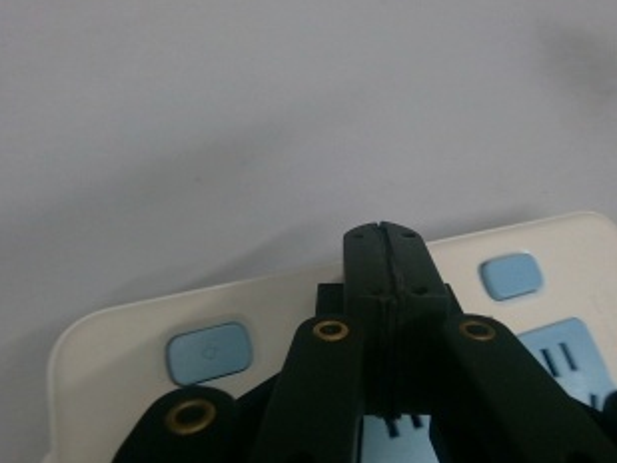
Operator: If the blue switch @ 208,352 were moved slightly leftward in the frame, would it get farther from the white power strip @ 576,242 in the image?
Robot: yes
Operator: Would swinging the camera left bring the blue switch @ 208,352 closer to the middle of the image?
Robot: yes
